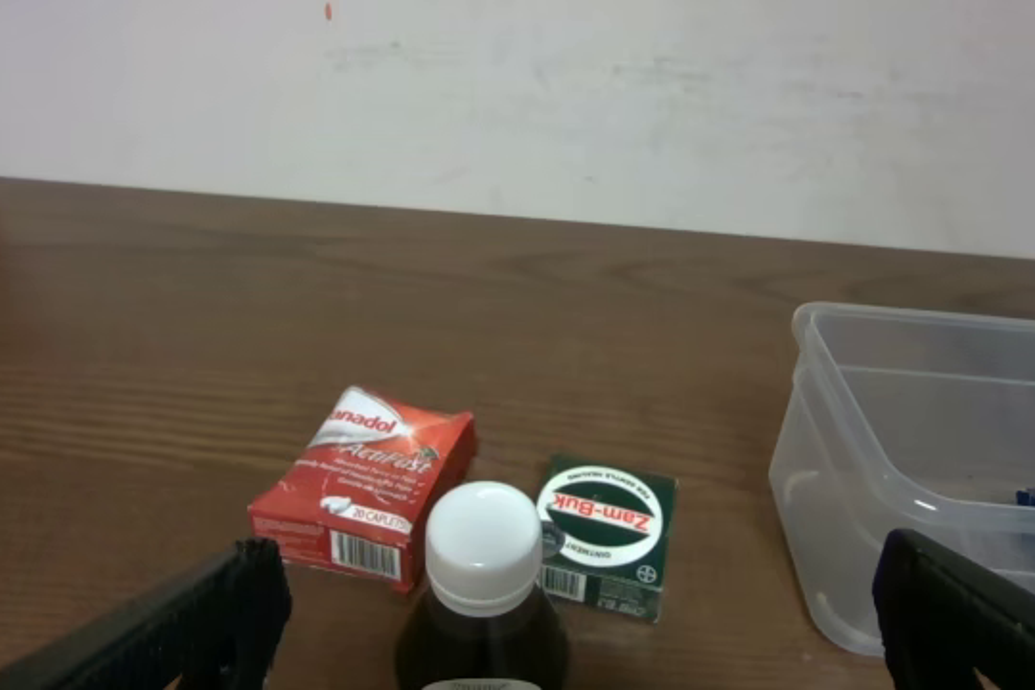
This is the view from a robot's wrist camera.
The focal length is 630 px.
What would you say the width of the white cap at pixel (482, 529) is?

Roughly 1.1 inches

